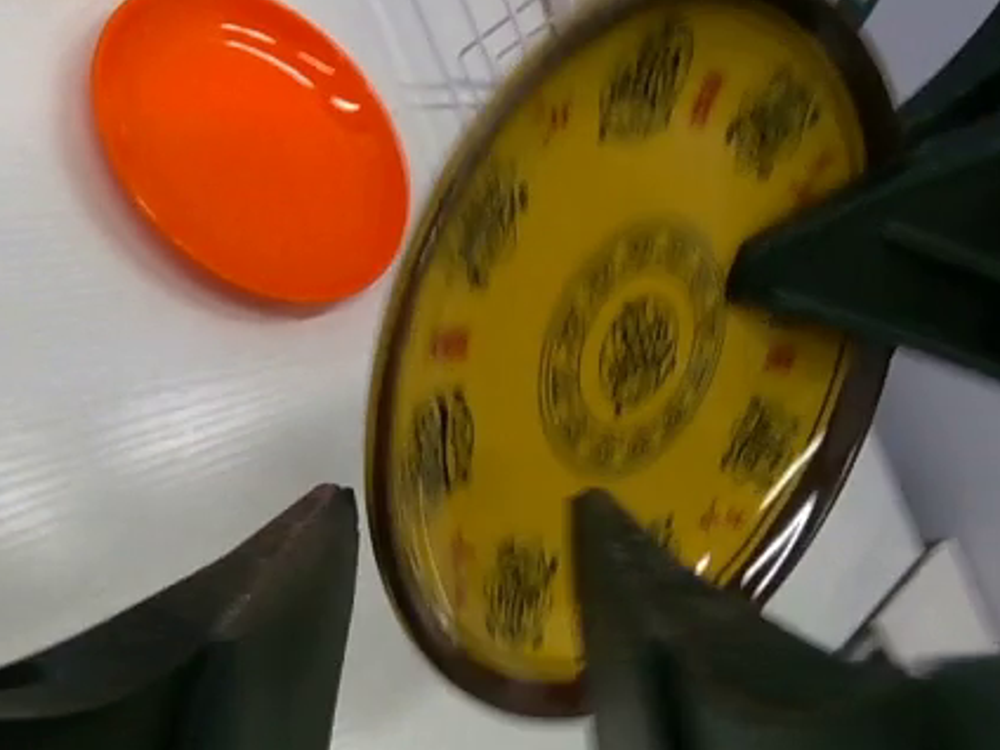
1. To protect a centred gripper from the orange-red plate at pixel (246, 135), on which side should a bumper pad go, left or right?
Left
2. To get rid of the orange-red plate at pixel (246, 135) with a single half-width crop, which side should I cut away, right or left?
Left
